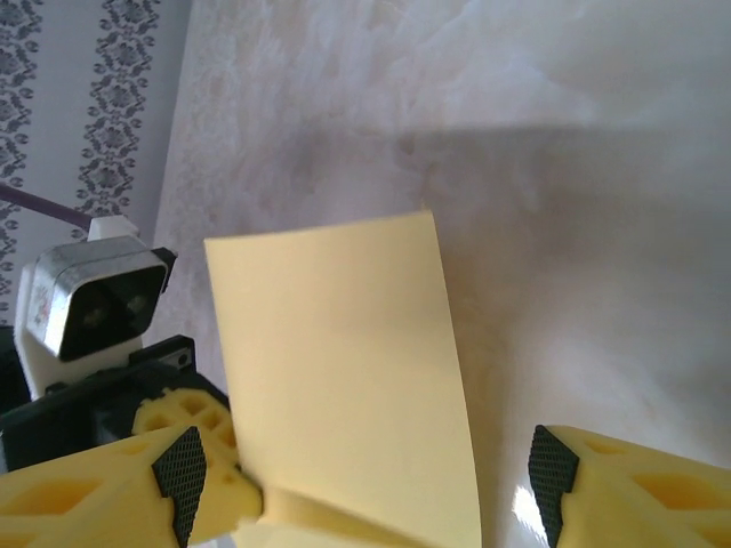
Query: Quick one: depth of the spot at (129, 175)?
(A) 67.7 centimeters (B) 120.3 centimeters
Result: (A) 67.7 centimeters
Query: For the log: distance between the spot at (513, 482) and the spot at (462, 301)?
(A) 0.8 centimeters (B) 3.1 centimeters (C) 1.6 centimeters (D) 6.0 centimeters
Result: (D) 6.0 centimeters
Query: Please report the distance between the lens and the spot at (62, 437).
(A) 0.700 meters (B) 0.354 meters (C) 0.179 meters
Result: (C) 0.179 meters
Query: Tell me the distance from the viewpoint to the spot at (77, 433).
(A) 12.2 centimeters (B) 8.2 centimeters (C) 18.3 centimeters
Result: (C) 18.3 centimeters
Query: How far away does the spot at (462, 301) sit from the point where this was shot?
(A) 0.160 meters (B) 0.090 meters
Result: (A) 0.160 meters
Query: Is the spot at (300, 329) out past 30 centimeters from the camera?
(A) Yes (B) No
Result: (B) No
